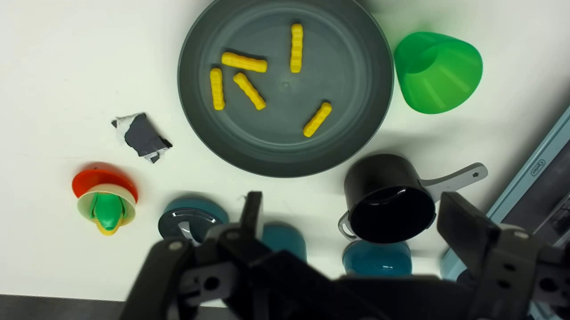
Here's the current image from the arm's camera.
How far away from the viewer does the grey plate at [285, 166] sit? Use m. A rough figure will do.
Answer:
It's 0.46 metres away.
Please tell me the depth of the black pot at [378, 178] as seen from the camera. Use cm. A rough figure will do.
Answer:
It's roughly 42 centimetres from the lens.
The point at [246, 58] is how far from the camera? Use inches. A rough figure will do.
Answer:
I'd estimate 15 inches.
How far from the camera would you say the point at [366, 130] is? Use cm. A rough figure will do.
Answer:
Its depth is about 42 centimetres.
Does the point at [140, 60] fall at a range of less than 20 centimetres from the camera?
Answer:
no
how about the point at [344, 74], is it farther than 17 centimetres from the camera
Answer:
yes
